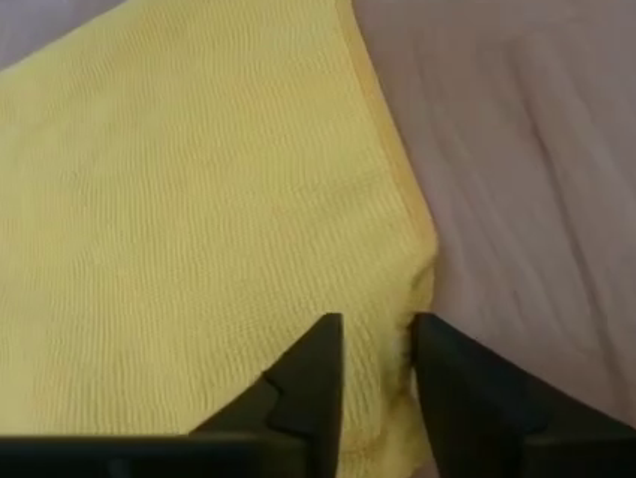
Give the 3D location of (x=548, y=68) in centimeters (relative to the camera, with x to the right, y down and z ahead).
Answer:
(6.6, -4.9, 13.7)

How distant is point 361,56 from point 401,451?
122 millimetres

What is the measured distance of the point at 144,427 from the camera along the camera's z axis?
14.2 cm

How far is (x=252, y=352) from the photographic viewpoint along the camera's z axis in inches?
5.31

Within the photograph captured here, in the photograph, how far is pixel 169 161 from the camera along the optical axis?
0.576 ft

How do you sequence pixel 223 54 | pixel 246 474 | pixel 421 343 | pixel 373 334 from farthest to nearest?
pixel 223 54 → pixel 373 334 → pixel 421 343 → pixel 246 474

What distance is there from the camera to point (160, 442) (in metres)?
0.035

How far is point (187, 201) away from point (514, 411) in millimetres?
130

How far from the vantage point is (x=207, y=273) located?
0.497 feet

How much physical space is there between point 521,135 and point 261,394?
4.10 inches

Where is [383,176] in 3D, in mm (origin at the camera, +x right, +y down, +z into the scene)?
(19, -18, 142)

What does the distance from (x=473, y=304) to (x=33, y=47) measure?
0.789 ft

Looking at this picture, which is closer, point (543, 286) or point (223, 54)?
point (543, 286)

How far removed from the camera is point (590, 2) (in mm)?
139

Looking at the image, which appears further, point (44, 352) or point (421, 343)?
point (44, 352)

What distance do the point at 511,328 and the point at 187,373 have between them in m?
0.091

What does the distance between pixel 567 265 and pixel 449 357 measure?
0.055 meters

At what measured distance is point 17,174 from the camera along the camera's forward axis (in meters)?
0.209

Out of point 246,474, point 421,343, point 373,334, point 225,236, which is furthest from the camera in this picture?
point 225,236

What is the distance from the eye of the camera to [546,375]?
0.359ft

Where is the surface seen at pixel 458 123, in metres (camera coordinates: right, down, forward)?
(0.041, -0.034, 0.141)

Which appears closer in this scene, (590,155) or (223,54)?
(590,155)

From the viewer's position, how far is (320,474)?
6.6 cm
